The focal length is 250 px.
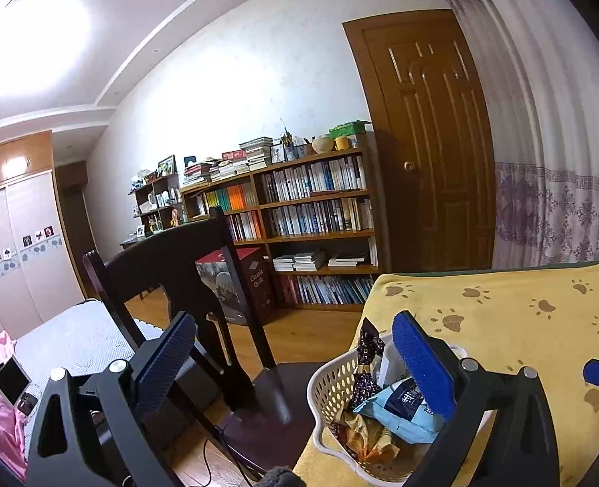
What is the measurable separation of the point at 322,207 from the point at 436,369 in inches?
62.64

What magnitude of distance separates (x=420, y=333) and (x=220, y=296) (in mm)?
1828

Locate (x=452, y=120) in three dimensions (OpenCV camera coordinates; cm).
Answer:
(100.1, -79.6, 123.3)

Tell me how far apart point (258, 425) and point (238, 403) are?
0.104 meters

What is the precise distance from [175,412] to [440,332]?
3.545ft

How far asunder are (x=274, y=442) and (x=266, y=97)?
2.050 metres

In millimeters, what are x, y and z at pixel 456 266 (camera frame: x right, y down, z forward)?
(1125, 160, 1507)

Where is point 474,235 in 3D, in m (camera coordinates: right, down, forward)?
(1.207, -0.055, 1.395)

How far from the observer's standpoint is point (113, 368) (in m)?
0.058

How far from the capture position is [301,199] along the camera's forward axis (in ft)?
5.340

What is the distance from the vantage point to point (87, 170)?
3494mm

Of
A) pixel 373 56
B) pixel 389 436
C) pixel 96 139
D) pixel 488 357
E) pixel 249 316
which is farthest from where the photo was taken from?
pixel 96 139

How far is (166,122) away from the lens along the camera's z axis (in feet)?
7.216

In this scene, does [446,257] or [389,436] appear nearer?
[389,436]

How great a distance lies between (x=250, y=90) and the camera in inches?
67.57

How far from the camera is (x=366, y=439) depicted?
150 mm

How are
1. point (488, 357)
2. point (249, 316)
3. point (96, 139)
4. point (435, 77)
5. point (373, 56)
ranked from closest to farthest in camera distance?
point (488, 357), point (249, 316), point (435, 77), point (373, 56), point (96, 139)

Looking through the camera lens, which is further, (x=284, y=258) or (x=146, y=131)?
(x=146, y=131)

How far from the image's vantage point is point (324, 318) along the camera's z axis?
66.82 inches

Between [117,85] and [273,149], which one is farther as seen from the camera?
[117,85]

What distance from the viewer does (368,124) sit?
4.825 feet

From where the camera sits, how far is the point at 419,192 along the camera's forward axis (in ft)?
4.889

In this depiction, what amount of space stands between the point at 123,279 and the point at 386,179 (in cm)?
156.8
